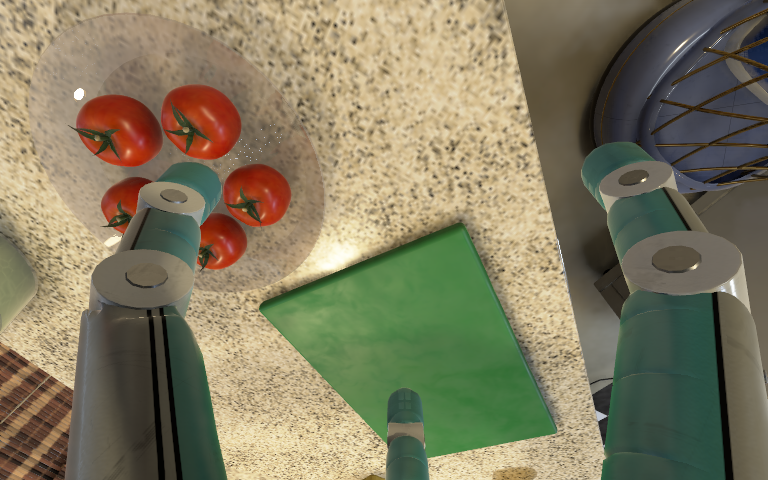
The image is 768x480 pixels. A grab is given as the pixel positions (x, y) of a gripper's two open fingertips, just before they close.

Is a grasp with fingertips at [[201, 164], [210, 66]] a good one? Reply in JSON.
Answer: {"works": true}

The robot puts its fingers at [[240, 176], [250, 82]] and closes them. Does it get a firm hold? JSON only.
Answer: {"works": false, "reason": "slips"}

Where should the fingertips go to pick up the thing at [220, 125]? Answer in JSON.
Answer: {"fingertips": [[177, 69], [236, 163]]}

